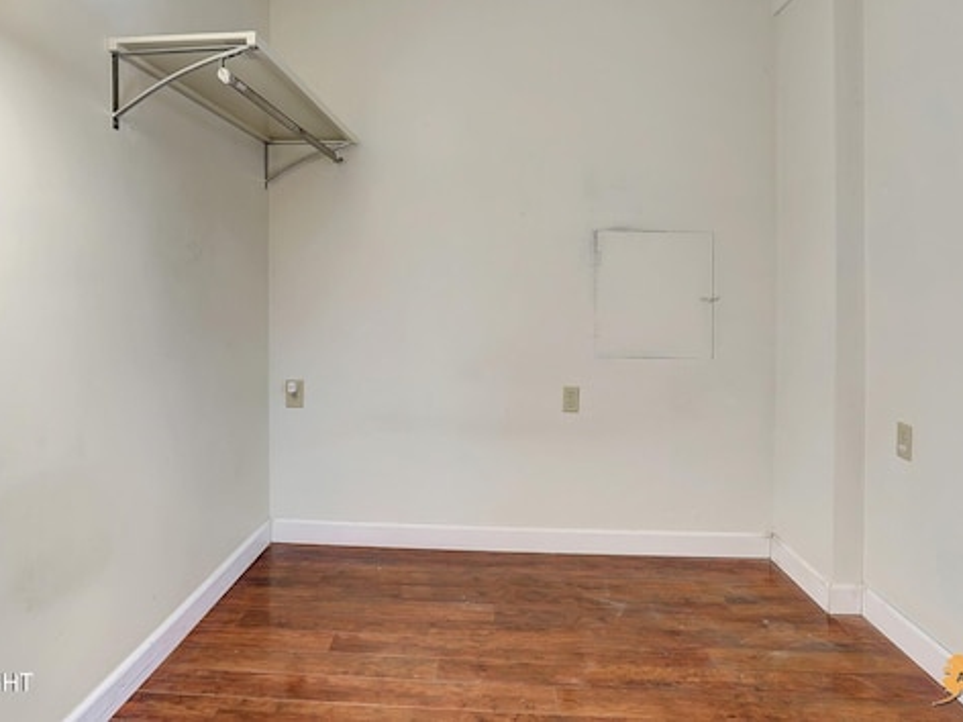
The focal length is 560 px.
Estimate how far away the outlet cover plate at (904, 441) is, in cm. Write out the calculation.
Edges: (905, 422), (903, 460)
Real size ~ 12.2 cm
Size in pixels = sqrt((905 - 903)**2 + (460 - 422)**2) = 38 px
Distance from the camera = focal length * real size / size in pixels = 560 * 12.2 / 38 = 179.8 cm
